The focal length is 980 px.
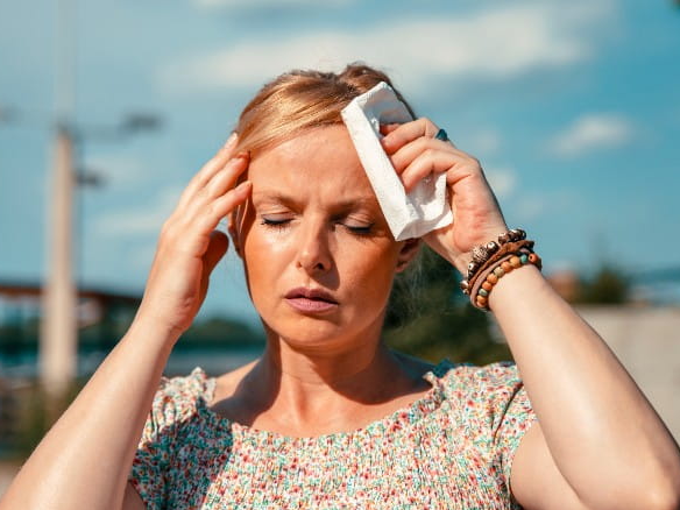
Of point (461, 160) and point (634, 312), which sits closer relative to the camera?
point (461, 160)

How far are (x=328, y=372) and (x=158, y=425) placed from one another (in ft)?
1.18

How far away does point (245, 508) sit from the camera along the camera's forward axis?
1833 mm

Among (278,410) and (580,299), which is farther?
(580,299)

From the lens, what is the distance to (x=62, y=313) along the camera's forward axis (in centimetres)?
1380

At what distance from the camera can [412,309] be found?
2354 mm

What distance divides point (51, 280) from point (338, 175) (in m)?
12.6

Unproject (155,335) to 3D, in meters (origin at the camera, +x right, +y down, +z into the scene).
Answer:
(-0.34, 0.15, 1.83)

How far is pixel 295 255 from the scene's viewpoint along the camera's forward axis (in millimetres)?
1842

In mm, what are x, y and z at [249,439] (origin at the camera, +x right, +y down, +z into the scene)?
(-178, 365, 1948)

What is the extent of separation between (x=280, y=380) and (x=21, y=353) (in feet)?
33.4

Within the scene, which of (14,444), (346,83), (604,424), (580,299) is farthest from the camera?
(580,299)

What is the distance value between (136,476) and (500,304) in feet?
2.49

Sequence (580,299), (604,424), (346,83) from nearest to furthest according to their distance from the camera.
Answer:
(604,424) → (346,83) → (580,299)

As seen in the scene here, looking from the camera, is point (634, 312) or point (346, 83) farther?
point (634, 312)

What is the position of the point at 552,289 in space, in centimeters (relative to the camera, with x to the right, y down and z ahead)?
(38, 6, 174)

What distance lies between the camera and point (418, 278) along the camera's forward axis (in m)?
2.32

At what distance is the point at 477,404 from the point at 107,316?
995cm

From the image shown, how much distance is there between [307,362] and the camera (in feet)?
6.67

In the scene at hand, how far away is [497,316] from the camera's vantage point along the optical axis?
1.75m

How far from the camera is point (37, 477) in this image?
1685 mm

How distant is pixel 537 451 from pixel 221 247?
2.38ft

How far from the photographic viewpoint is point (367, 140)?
6.02ft
